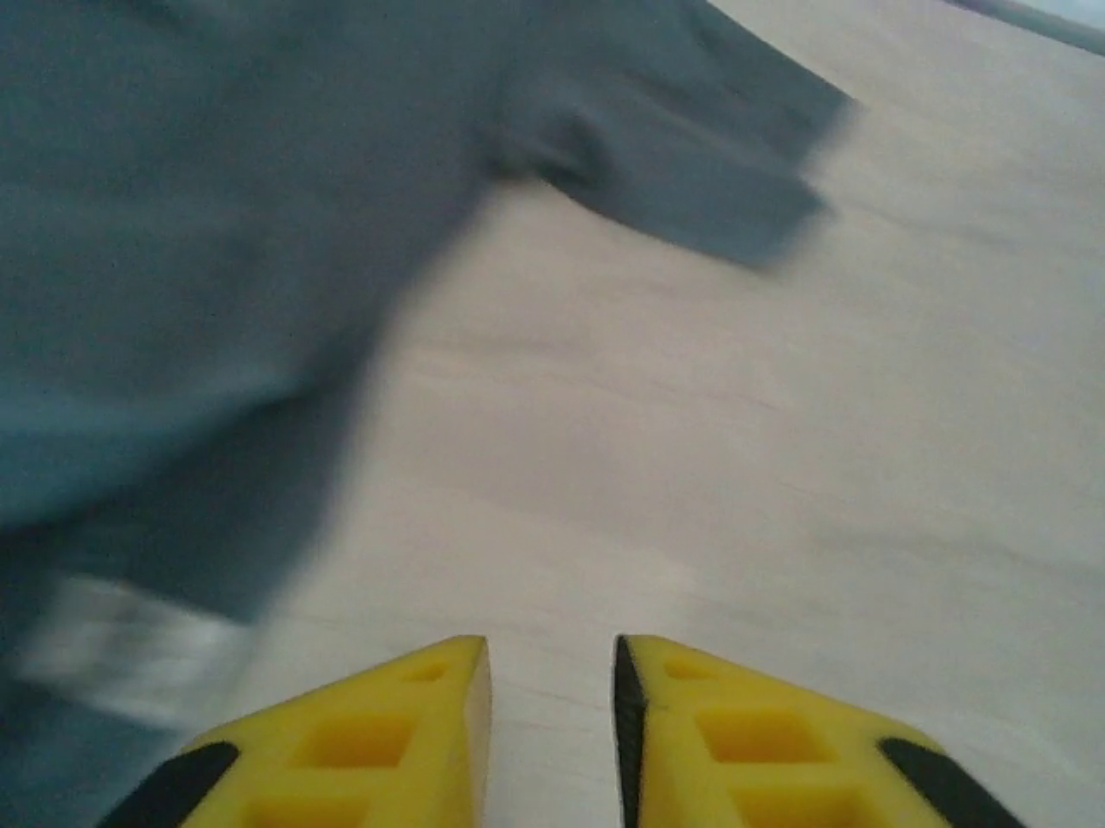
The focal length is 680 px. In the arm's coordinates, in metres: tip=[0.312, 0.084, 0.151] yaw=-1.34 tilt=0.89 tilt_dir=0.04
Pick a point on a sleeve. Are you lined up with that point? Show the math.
Sleeve: at (691, 145)
Going straight down, the gripper lands at: (454, 693)
Gap right in the image ≈ 0.101 m
Gap up in the image ≈ 0.245 m
Image right, in the arm's axes = (cos(yaw), sin(yaw)) = (cos(-1.34), sin(-1.34)) = (0.229, -0.973)
Image up, in the arm's axes = (-sin(yaw), cos(yaw)) = (0.973, 0.229)
Move = gap right × image right + gap up × image up = 0.101 × (0.229, -0.973) + 0.245 × (0.973, 0.229) = (0.262, -0.042) m
Goal = tip + move = (0.312, 0.084) + (0.262, -0.042) = (0.574, 0.042) m
Distance to move = √(0.262² + (-0.042)²) = 0.265 m
Lined up (within 0.02 m)? 0.265 ≥ 0.02, so no
